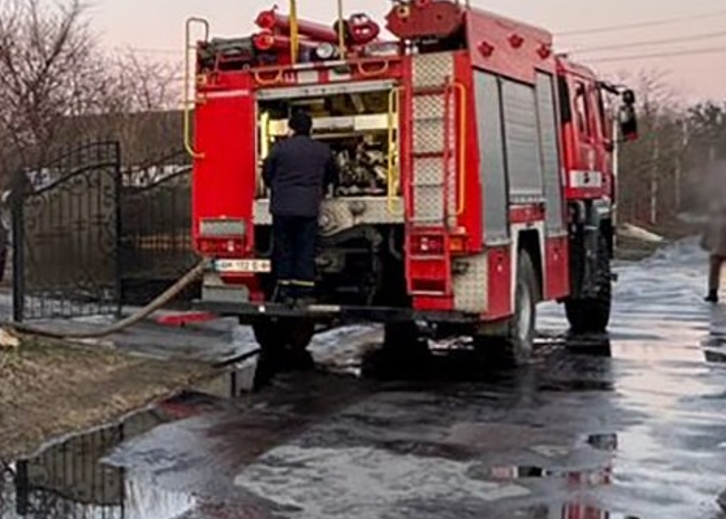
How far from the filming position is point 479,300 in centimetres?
1228

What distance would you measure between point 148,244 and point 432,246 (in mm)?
6523

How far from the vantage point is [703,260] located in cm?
271

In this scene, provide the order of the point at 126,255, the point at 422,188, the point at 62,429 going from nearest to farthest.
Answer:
1. the point at 62,429
2. the point at 422,188
3. the point at 126,255

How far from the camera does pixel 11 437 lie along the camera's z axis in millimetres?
9850

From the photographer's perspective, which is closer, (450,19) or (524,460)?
(524,460)

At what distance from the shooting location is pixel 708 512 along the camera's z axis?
25.5 feet

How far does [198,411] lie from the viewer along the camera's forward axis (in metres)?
11.4

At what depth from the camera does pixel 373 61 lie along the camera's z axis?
1239 cm

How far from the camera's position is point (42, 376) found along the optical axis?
12.2 meters

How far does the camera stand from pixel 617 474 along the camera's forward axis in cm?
878

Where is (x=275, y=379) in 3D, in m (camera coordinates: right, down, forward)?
(-0.87, 1.20, 13.21)

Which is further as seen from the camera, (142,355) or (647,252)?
(142,355)

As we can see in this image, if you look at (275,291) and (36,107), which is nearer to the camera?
(275,291)

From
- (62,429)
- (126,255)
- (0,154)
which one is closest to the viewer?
(62,429)

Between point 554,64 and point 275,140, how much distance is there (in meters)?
3.76

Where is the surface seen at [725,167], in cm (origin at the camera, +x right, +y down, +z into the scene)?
(55, -14, 213)

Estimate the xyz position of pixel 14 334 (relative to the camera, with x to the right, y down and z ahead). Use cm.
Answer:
(-361, 78, 1344)

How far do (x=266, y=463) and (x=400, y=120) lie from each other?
4.35 meters

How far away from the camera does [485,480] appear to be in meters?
8.51

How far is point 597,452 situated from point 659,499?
4.70ft

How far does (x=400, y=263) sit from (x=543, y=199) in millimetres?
2288

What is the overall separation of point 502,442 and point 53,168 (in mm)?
11247
